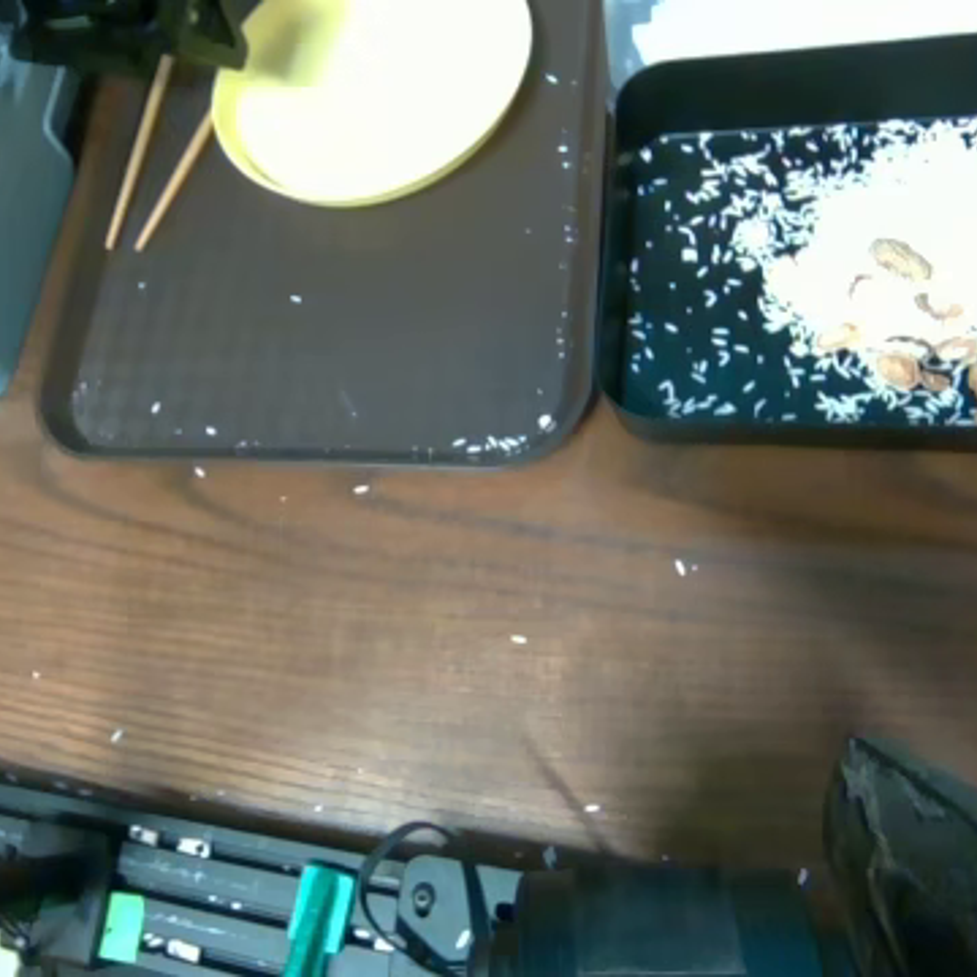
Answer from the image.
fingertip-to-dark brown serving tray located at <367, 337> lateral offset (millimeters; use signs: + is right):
-9
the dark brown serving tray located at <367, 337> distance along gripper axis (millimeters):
367
